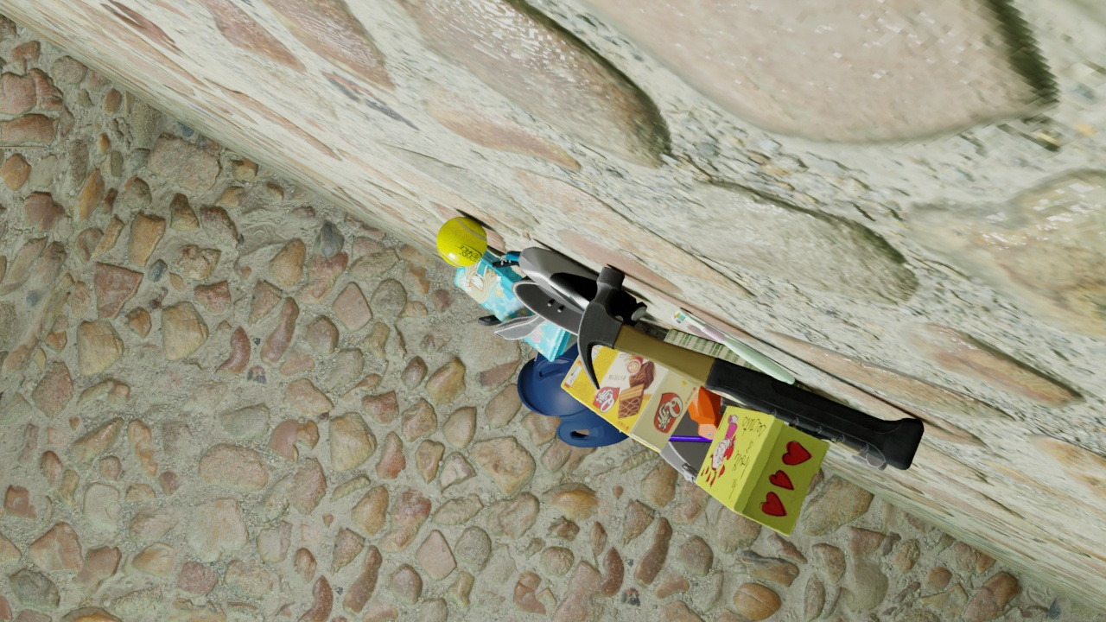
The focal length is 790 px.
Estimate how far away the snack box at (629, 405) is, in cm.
114.0
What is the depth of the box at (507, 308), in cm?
132.9
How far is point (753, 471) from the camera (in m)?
0.935
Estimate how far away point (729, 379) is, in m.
0.749
